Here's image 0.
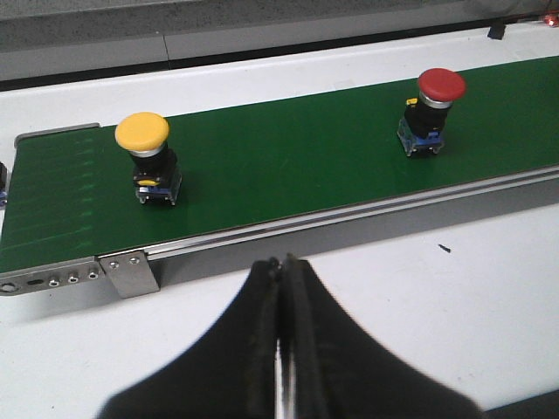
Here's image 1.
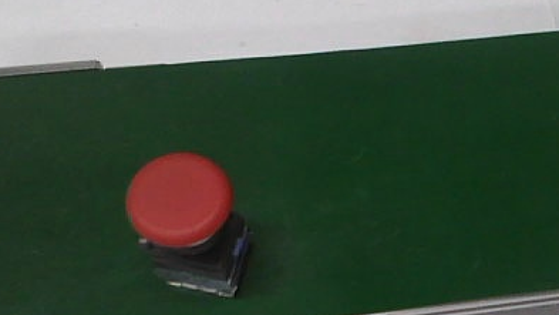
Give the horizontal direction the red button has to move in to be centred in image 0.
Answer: left
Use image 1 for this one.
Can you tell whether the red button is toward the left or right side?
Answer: left
